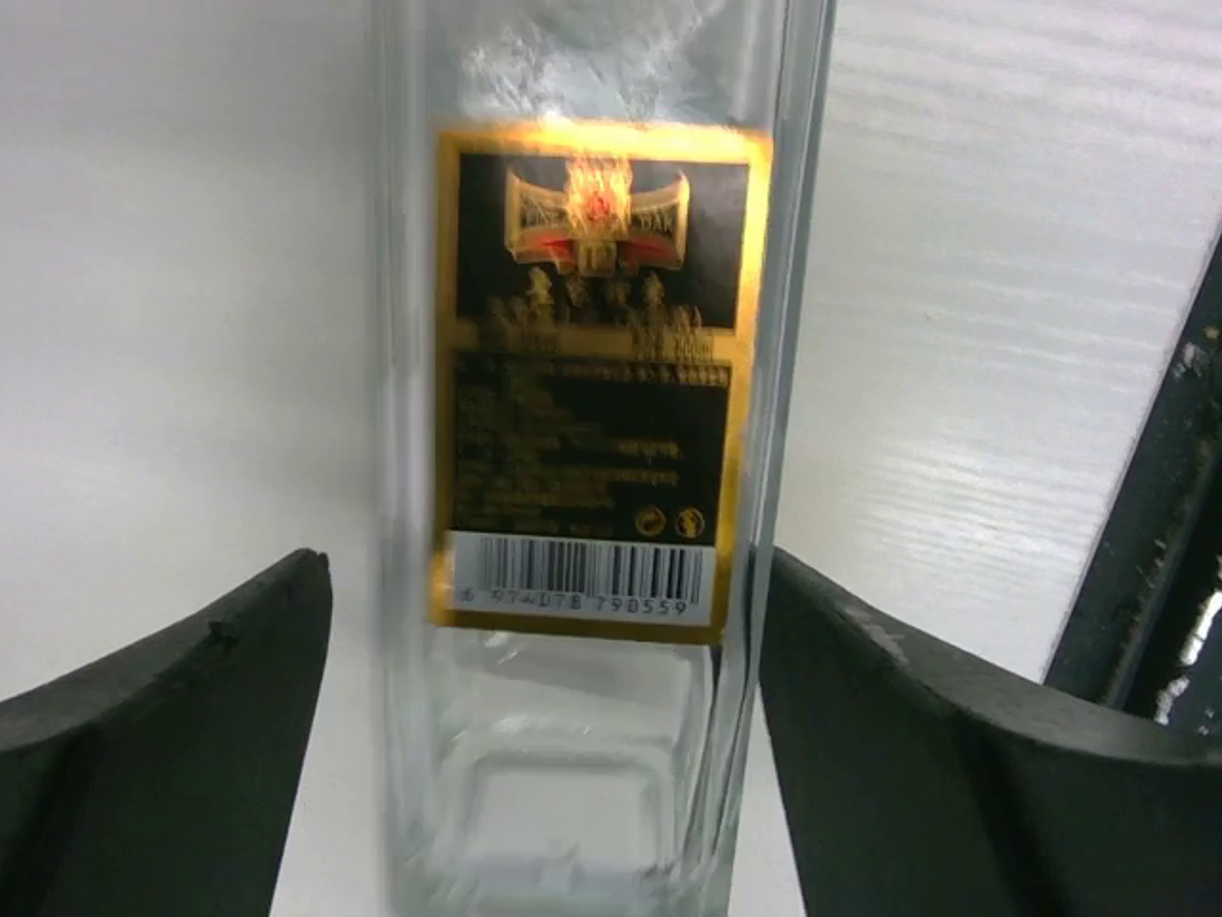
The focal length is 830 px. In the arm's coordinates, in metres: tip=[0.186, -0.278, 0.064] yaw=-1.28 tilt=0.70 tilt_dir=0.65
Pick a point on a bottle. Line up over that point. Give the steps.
Bottle: pixel (566, 362)
Spot straight below the gripper: (537, 563)
Offset right in the picture ≈ 0.012 m
Offset up in the picture ≈ 0.040 m
Picture right, in the arm's axes = (cos(yaw), sin(yaw)) = (cos(-1.28), sin(-1.28)) = (0.287, -0.958)
Picture up, in the arm's axes = (-sin(yaw), cos(yaw)) = (0.958, 0.287)
Move = offset right · picture right + offset up · picture up = 0.012 · (0.287, -0.958) + 0.040 · (0.958, 0.287) = (0.042, 0.000) m
Target = tip + move = (0.186, -0.278) + (0.042, 0.000) = (0.228, -0.278) m
Distance to move = √(0.042² + 0.000²) = 0.042 m
Lined up before moving (within 0.02 m)? 0.042 ≥ 0.02, so no
